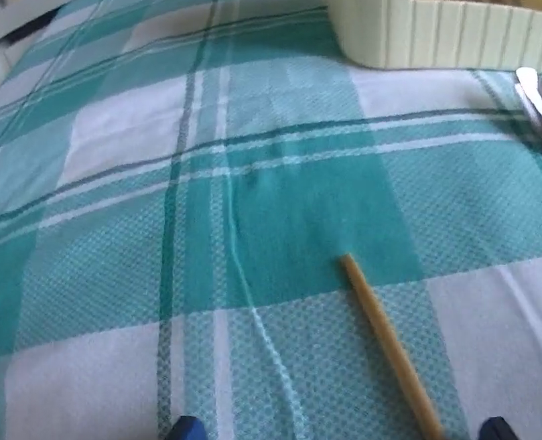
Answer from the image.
Could you estimate how far the point at column 253, row 303 is from the camera? Answer in a sentence.
The point at column 253, row 303 sits about 14.8 centimetres away.
Could you estimate how far the point at column 416, row 389 is from the camera? Answer in a sentence.
The point at column 416, row 389 sits about 11.6 centimetres away.
Could you estimate how far the point at column 217, row 1 is from the camera? Answer in a sentence.
The point at column 217, row 1 sits about 37.8 centimetres away.
Could you estimate how far the point at column 234, row 114 is from the camera? Answer in a sentence.
The point at column 234, row 114 sits about 22.8 centimetres away.
Could you estimate how far the point at column 120, row 395 is from the camera? Answer in a sentence.
The point at column 120, row 395 sits about 13.3 centimetres away.
